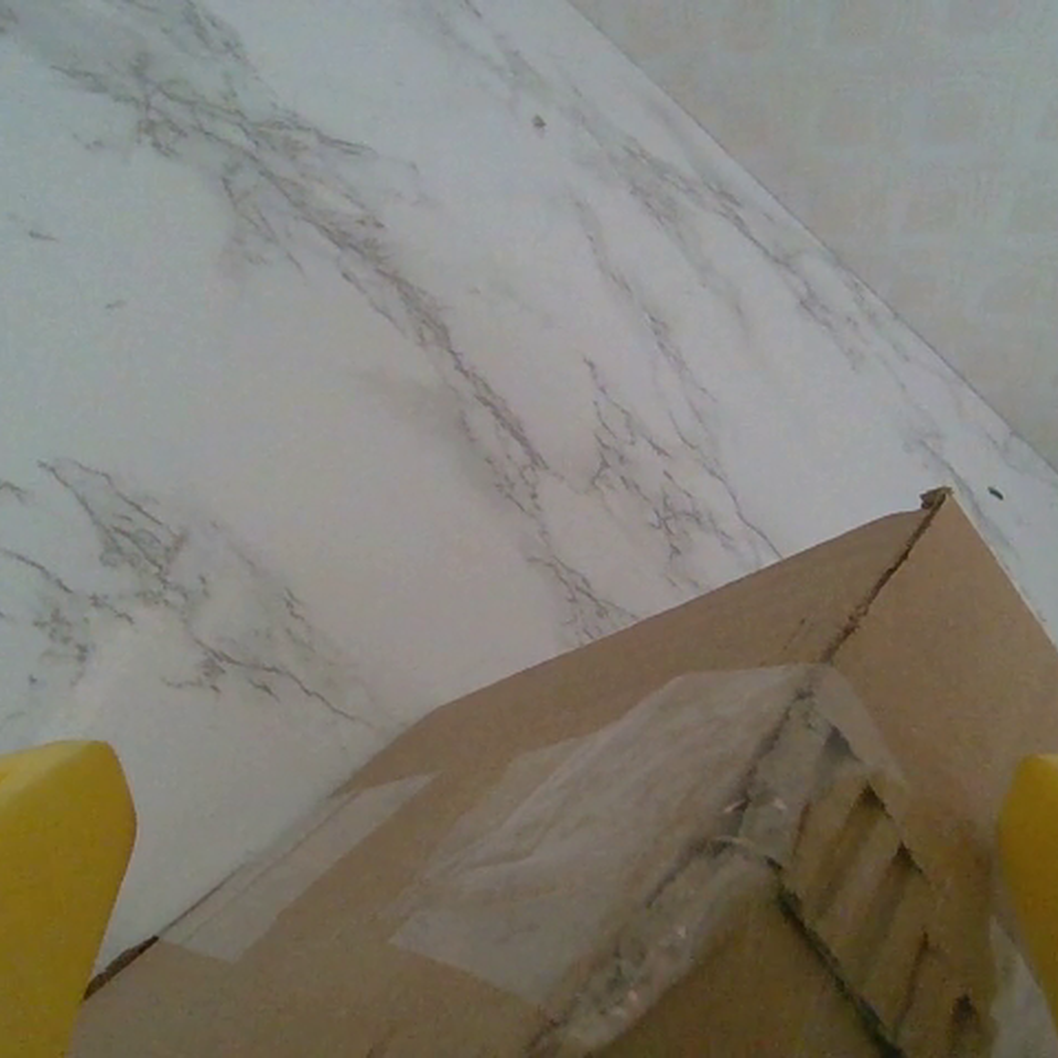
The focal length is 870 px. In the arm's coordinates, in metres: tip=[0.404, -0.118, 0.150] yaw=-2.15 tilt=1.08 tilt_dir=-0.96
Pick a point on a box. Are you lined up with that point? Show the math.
Box: pixel (300, 959)
Where the gripper would land if lowered straight down: (563, 794)
Error right in the image ≈ -0.014 m
Error up in the image ≈ -0.017 m
Image right, in the arm's axes = (cos(yaw), sin(yaw)) = (cos(-2.15), sin(-2.15)) = (-0.547, -0.837)
Image up, in the arm's axes = (-sin(yaw), cos(yaw)) = (0.837, -0.547)
Move = error right · image right + error up · image up = -0.014 · (-0.547, -0.837) + (-0.017) · (0.837, -0.547) = (-0.007, 0.021) m
Goal = tip + move = (0.404, -0.118) + (-0.007, 0.021) = (0.397, -0.097) m
Length of the move = √((-0.007)² + 0.021²) = 0.022 m
Lined up (within 0.02 m)? 0.022 ≥ 0.02, so no
